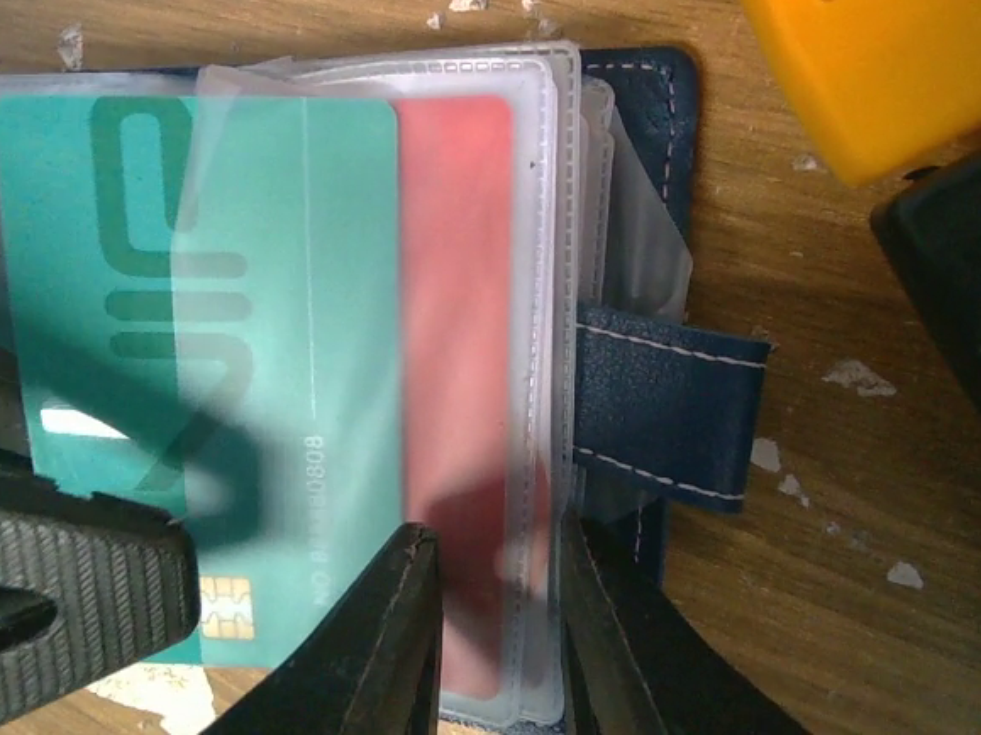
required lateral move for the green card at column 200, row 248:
left
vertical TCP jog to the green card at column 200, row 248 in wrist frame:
0.04 m up
